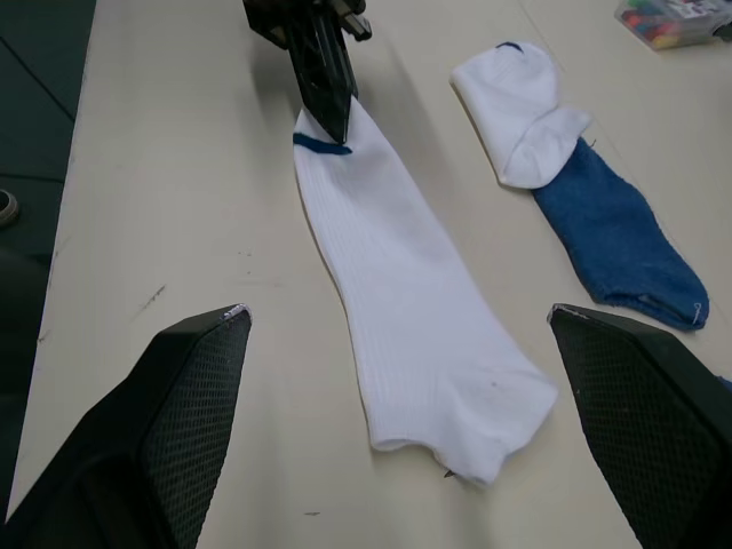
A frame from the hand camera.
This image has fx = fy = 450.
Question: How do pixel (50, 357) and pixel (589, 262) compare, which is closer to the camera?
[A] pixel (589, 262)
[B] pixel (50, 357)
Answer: B

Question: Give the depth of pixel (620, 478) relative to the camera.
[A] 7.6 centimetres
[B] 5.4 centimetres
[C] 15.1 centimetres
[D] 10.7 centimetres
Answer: A

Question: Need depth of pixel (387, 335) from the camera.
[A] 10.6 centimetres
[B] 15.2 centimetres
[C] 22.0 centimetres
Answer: C

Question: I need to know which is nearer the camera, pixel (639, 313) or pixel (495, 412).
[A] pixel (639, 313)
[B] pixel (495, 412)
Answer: B

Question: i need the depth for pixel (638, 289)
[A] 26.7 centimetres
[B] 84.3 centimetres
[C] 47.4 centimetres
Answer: A

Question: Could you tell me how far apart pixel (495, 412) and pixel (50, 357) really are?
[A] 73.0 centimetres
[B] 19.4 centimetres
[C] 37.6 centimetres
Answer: B

